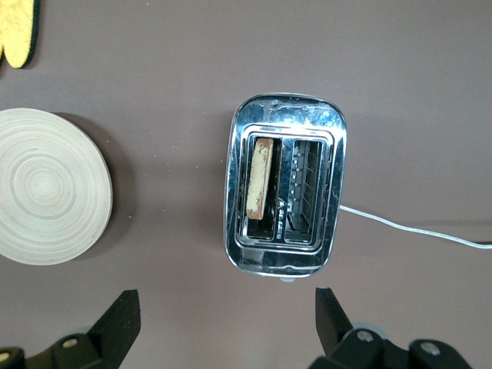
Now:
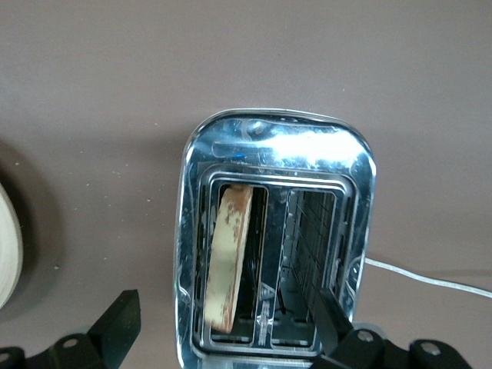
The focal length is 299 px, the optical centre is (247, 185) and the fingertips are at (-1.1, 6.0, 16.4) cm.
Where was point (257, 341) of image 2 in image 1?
[276, 238]
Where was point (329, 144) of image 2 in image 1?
[318, 112]
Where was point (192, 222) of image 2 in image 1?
[237, 160]
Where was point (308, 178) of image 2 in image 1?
[306, 133]
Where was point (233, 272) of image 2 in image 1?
[263, 178]
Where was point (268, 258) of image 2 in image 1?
[283, 182]
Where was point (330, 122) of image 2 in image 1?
[319, 100]
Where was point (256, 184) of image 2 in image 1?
[275, 136]
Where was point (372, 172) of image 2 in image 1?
[344, 129]
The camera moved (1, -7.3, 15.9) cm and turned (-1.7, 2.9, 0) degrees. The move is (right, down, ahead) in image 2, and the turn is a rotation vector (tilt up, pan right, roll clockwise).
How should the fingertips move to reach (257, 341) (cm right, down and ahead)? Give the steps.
Same point in image 1: (276, 238)
Lens distortion: small
Without the rotation = (276, 238) rotated by (1.7, -2.9, 0) degrees = (261, 229)
Disparity in y = 229 − 341 = -112 px
Pixels from centre = 229 − 185 = 44 px
Depth = (focal length × move down − pixels from centre × move ahead) / disparity = (299 × (-7.3) − 44 × 15.9) / (-112) = (-2182.7 − 699.6) / (-112) = -2882.3 / (-112) = 25.7 cm
Right of the camera ≈ 0.9 cm
Down from the camera ≈ 13.6 cm
Offset = (right, down, depth) − fingertips = (0.9, 13.6, 25.7) − (-1.1, 6.0, 16.4) = (2.0, 7.6, 9.3) cm
Would the fingertips close on that exact spot? no
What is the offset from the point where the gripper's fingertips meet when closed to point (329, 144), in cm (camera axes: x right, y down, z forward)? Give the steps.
Same point in image 1: (318, 112)
Lens distortion: small
Without the rotation = (318, 112) rotated by (1.7, -2.9, 0) degrees = (303, 103)
Disparity in y = 103 − 144 = -41 px
Pixels from centre = 103 − 185 = -82 px
Depth = (focal length × move down − pixels from centre × move ahead) / disparity = (299 × (-7.3) − (-82) × 15.9) / (-41) = (-2182.7 − (-1303.8)) / (-41) = -878.9 / (-41) = 21.4 cm
Right of the camera = (x − centre x) × depth / focal length = (329 − 247) × 21.4 / 299 = 5.9 cm
Down from the camera = (y − centre y) × depth / focal length = (144 − 185) × 21.4 / 299 = -2.9 cm
Offset = (right, down, depth) − fingertips = (5.9, -2.9, 21.4) − (-1.1, 6.0, 16.4) = (7.0, -8.9, 5.0) cm
Would the fingertips close on that exact spot? no
